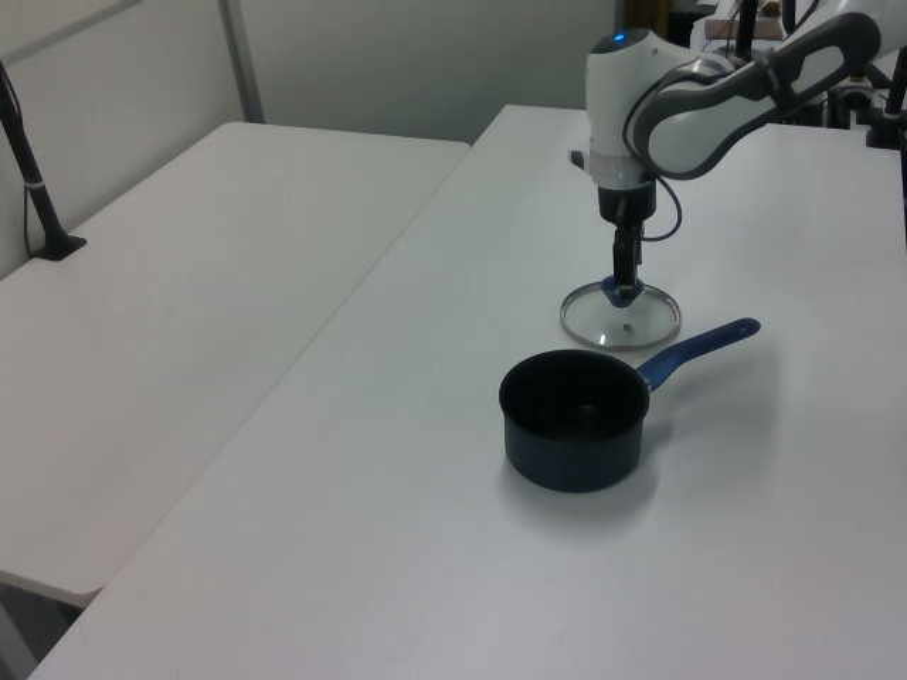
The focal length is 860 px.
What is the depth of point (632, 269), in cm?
112.0
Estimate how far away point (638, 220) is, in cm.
111.6
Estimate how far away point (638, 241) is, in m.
1.146
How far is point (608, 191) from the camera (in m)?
1.110
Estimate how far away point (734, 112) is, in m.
0.900
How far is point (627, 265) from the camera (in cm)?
111.9
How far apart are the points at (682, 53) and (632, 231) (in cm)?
23.1
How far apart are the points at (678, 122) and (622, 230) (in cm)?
22.6
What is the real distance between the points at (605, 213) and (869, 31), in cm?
38.0
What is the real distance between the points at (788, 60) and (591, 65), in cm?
23.3
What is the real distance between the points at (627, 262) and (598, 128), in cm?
17.7
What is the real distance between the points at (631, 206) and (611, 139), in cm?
9.7
